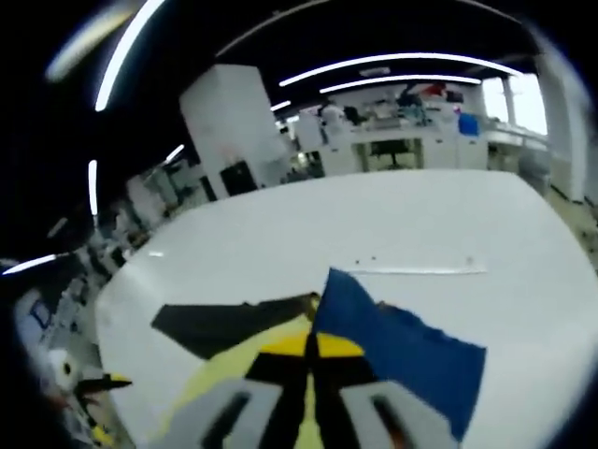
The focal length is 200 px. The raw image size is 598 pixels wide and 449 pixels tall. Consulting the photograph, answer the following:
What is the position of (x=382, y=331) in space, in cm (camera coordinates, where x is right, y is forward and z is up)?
(10.1, 23.3, -12.2)

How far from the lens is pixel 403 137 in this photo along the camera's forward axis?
6.026 ft

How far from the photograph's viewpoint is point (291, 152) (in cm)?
233.9

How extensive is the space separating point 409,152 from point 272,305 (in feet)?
10.462

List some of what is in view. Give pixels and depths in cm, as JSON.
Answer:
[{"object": "blue sleeve", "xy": [397, 351], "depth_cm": 20.7}]

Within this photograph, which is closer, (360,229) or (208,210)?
(360,229)

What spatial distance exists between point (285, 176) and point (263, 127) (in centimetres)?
87.8

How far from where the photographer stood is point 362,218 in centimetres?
52.7

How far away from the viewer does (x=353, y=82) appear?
14.746 feet

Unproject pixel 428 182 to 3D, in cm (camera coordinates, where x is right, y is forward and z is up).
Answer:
(44.2, 60.0, 21.5)

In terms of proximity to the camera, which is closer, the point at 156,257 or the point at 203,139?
the point at 156,257

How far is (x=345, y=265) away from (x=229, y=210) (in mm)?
821

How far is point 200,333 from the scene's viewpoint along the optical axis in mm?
330

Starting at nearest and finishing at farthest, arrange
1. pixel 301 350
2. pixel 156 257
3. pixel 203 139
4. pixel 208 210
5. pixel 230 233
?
pixel 301 350
pixel 230 233
pixel 156 257
pixel 208 210
pixel 203 139

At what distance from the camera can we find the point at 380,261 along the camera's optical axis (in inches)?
14.61

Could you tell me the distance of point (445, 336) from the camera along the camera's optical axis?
0.650 feet

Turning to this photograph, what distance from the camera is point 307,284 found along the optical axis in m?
0.381

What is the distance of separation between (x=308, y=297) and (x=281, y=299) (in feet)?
0.177
